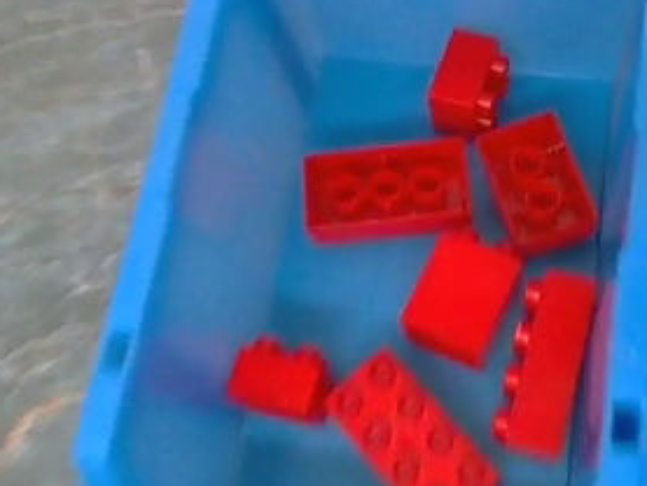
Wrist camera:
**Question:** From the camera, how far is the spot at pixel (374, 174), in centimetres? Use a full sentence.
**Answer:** From the lens, the spot at pixel (374, 174) is about 35.7 centimeters away.

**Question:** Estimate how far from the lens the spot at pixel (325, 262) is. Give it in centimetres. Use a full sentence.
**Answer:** Relative to the camera, the spot at pixel (325, 262) sits at a depth of 37.2 centimeters.

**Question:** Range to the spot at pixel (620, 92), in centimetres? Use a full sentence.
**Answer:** From the viewpoint of this photo, the spot at pixel (620, 92) is 32.7 centimeters away.

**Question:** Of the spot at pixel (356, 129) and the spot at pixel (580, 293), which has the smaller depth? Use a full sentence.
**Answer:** For the spot at pixel (356, 129) versus the spot at pixel (580, 293), closer to the camera is the spot at pixel (580, 293).

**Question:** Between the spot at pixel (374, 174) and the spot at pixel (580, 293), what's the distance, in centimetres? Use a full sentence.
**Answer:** The segment joining the spot at pixel (374, 174) and the spot at pixel (580, 293) has a length of 9.2 centimeters.

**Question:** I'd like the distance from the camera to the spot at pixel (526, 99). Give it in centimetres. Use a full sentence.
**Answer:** In camera coordinates, the spot at pixel (526, 99) has a depth of 37.8 centimeters.

